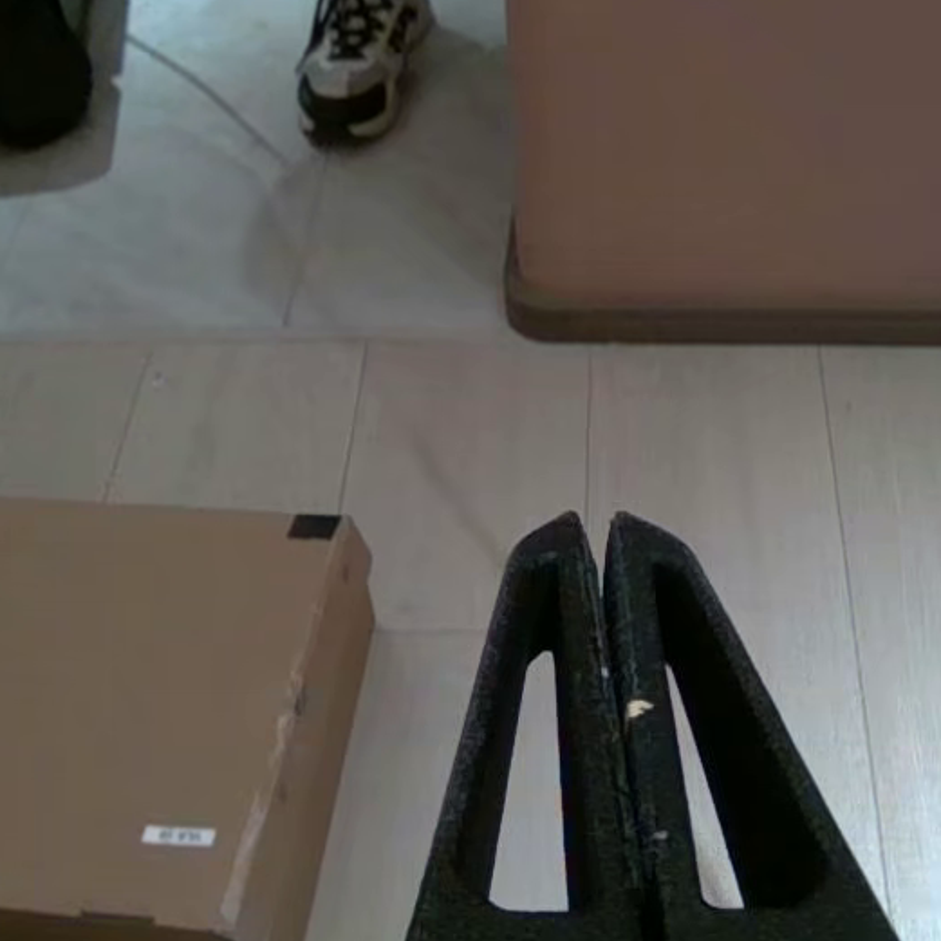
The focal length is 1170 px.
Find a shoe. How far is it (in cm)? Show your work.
Location: (372, 20)
Edge pixels: (313, 27), (408, 55)
Apparent span = sqrt((408 - 313)^2 + (55 - 27)^2) = 99 px
Actual span: about 10.6 cm
Distance from the camera = focal length * actual span / apparent span = 1170 * 10.6 / 99 = 125.3 cm
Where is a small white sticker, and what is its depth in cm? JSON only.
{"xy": [195, 837], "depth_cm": 64.4}
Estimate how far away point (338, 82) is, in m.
1.20
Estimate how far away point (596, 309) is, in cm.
102.2
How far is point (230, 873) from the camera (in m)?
0.63
